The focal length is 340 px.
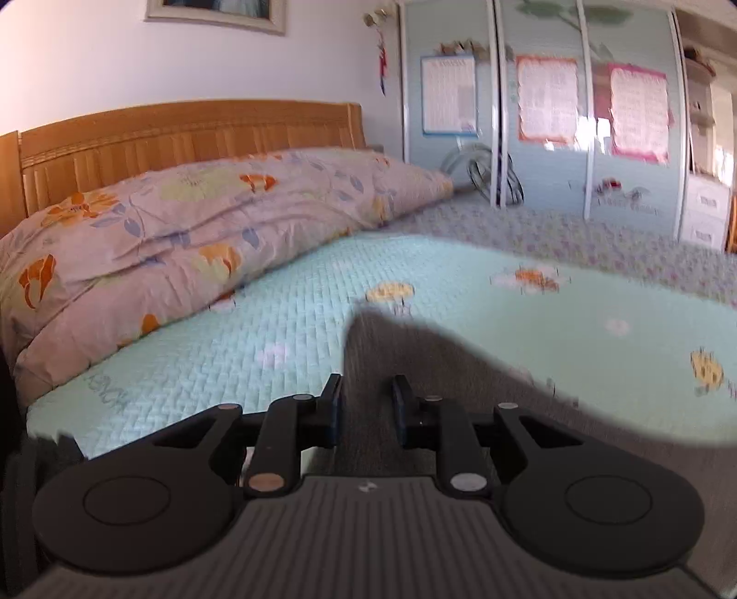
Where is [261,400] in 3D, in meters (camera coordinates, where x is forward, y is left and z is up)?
(0.369, 0.123, -0.114)

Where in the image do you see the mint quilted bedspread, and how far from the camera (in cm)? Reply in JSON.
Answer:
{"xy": [295, 332], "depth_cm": 51.0}

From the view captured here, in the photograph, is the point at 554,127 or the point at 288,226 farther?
the point at 554,127

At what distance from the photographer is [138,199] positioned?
64.9cm

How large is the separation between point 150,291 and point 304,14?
1.736 meters

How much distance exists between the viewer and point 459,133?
7.174 feet

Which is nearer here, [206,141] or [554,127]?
[206,141]

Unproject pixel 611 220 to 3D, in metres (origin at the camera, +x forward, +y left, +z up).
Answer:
(1.828, -1.611, 0.532)

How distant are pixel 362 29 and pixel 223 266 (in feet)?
6.655

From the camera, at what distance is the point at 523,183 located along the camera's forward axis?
83.24 inches

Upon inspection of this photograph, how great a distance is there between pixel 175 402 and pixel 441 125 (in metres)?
2.457

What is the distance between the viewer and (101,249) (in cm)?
50.3

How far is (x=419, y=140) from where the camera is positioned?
2.363 metres

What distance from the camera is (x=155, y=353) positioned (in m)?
0.455

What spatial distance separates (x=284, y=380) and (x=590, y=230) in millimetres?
1201

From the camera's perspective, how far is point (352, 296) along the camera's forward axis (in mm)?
617

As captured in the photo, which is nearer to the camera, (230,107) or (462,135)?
(230,107)

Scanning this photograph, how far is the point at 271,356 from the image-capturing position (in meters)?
0.451
